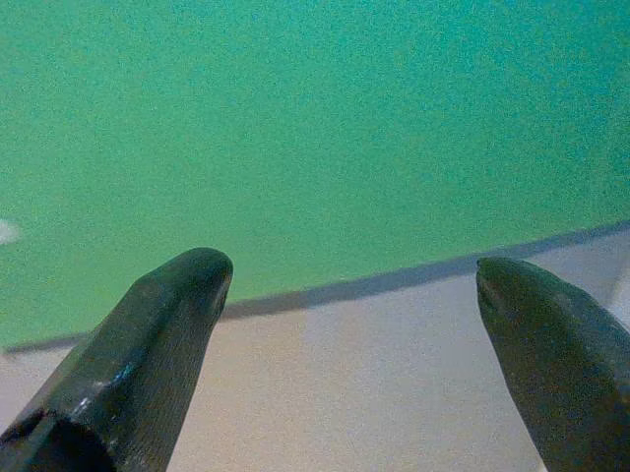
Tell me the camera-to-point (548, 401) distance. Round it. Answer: About 7cm.
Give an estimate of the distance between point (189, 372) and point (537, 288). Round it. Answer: About 7cm, straight-line.
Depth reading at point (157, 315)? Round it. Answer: It's about 7cm away.
